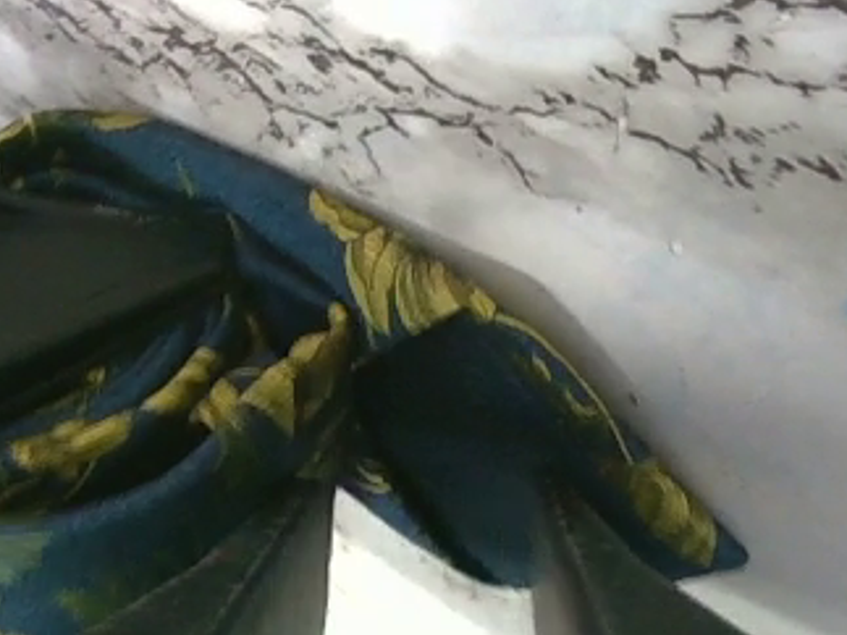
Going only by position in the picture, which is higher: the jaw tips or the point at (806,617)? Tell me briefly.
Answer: In the picture, the jaw tips appear higher than the point at (806,617).
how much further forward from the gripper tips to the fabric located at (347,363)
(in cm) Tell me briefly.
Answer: Around 1.1 centimeters forward.
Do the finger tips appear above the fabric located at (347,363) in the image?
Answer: No.
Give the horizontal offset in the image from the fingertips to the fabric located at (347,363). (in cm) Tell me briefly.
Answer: Estimate: 1.1 centimeters left.
